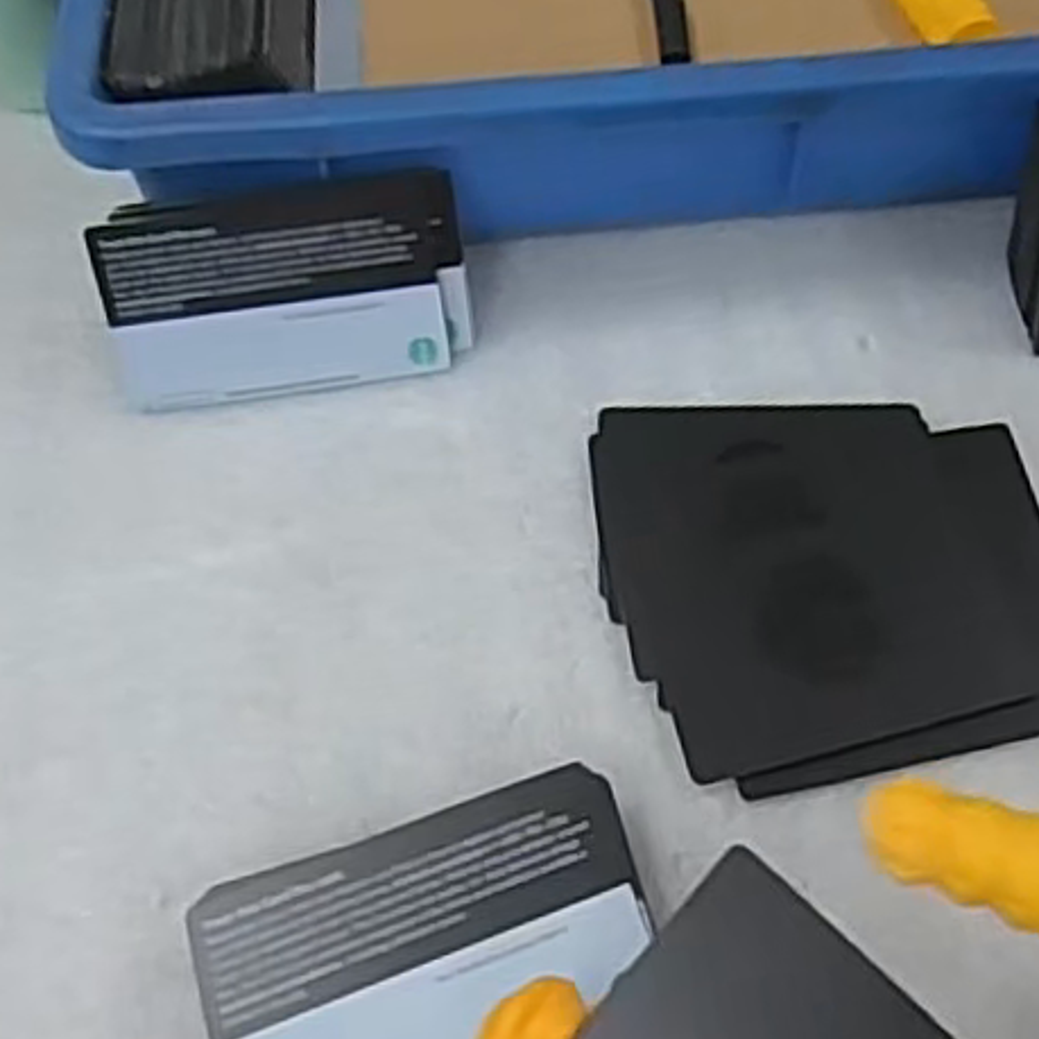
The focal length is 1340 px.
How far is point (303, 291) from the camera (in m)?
0.347
